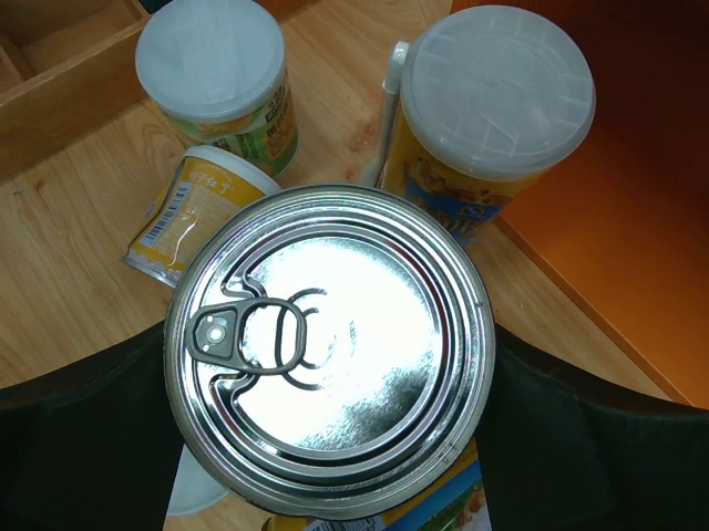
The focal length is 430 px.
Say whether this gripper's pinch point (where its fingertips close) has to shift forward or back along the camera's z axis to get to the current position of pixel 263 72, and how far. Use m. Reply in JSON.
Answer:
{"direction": "forward", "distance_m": 0.062}

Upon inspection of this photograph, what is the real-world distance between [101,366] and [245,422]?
0.115ft

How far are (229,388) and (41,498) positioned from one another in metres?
0.044

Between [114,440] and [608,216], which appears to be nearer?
[114,440]

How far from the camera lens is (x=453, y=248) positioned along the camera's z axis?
11.3cm

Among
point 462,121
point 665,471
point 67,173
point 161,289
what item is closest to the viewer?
point 665,471

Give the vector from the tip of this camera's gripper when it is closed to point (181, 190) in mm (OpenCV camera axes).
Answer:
(-81, -57, 72)

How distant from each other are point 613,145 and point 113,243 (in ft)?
1.104

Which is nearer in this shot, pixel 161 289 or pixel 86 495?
pixel 86 495

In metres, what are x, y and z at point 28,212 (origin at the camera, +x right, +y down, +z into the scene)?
(-0.213, -0.033, 0.281)

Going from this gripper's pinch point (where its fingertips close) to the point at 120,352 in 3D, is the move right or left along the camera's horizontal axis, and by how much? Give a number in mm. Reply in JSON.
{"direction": "left", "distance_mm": 49}

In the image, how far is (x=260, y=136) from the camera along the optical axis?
0.783 ft

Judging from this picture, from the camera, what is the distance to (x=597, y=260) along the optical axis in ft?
0.875

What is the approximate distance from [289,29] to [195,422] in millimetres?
307

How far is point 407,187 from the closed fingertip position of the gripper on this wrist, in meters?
0.070

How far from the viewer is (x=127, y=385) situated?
96mm

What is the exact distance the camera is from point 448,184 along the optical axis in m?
0.158

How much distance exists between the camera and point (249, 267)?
0.118 m

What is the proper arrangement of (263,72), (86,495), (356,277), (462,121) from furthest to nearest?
(263,72), (462,121), (356,277), (86,495)

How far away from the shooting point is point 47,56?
1.013 ft

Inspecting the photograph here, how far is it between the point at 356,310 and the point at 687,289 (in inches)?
9.99

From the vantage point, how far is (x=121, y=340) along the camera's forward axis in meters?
0.260

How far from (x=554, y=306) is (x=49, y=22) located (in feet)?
1.317

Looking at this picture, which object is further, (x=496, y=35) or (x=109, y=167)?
(x=109, y=167)

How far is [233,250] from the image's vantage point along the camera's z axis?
0.387ft

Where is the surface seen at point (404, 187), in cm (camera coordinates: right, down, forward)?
(2.3, -3.3, 18.8)

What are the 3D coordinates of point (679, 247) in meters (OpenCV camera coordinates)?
(0.208, -0.010, 0.269)
